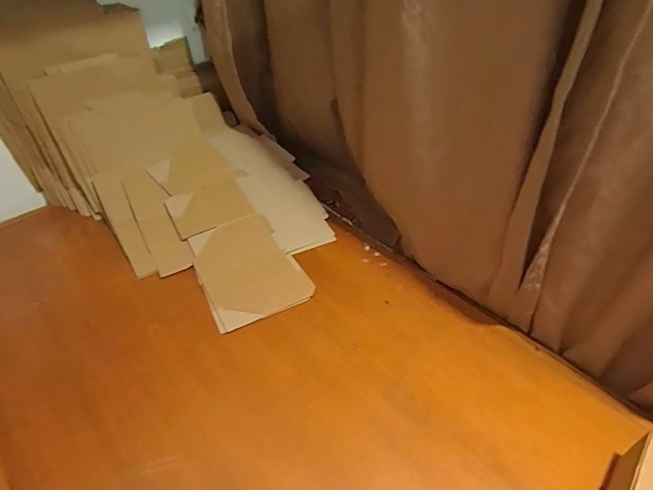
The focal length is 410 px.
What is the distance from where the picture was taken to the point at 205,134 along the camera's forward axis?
1170mm

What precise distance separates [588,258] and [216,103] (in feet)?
3.118

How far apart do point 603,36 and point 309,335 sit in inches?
22.79

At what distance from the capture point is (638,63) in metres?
0.404

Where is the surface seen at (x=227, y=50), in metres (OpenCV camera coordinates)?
(-0.228, -0.446, 0.948)

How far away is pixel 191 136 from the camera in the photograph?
118.8 cm

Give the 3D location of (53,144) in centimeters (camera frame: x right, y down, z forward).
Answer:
(-61.9, -22.8, 93.5)

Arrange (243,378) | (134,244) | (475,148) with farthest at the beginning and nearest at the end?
(134,244) > (243,378) > (475,148)

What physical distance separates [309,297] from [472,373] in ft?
1.047

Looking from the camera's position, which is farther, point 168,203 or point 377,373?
point 168,203

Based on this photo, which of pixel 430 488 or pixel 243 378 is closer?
pixel 430 488

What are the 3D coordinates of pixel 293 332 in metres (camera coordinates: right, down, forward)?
(-0.059, 0.158, 0.742)

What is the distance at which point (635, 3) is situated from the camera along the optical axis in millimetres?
363

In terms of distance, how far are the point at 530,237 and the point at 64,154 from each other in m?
1.003

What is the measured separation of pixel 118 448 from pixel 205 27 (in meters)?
0.855

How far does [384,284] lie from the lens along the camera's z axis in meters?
0.830

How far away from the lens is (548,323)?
2.261 ft

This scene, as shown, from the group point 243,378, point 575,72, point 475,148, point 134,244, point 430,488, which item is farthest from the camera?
point 134,244

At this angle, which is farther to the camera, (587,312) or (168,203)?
(168,203)

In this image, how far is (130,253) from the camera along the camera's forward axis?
952 mm

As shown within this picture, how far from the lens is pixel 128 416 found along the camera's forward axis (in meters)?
0.659

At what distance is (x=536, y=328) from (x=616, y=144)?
0.360 m

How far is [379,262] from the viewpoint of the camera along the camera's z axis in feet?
2.902
